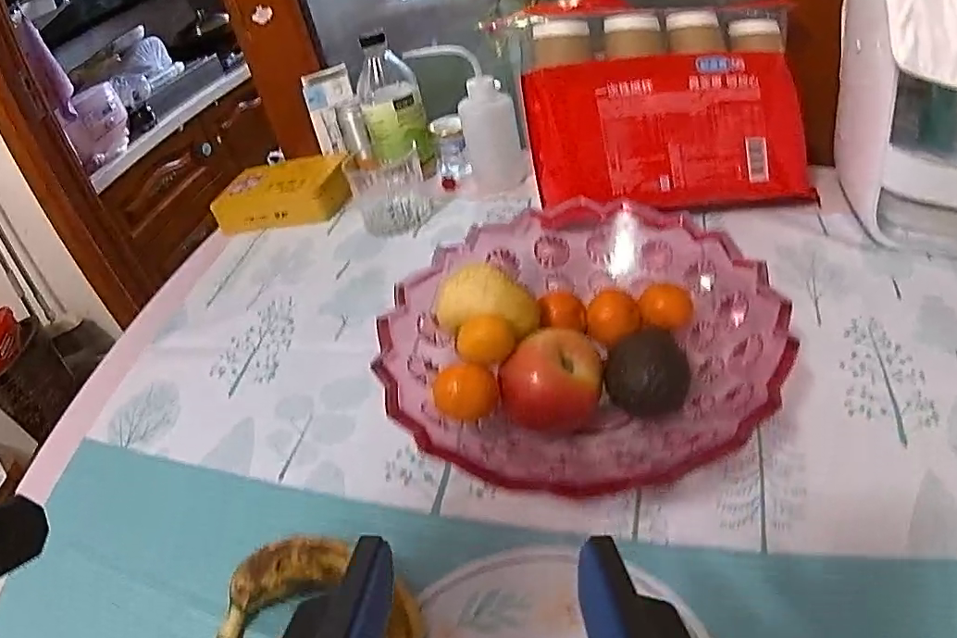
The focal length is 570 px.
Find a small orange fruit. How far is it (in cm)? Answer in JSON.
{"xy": [464, 390], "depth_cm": 34.2}
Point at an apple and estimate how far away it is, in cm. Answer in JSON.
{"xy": [552, 378], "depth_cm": 34.4}
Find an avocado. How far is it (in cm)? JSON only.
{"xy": [649, 373], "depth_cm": 33.8}
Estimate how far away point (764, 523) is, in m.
0.31
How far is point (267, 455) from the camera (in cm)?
42.5
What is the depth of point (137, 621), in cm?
34.1
